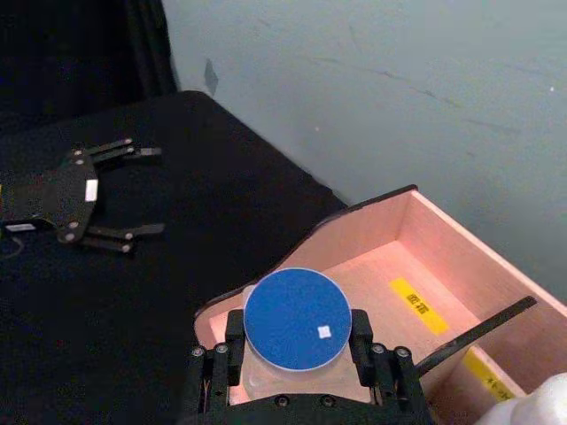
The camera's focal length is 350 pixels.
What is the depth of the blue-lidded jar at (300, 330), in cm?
14.8
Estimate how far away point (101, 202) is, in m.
0.288
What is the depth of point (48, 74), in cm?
72.2
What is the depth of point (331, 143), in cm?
45.5
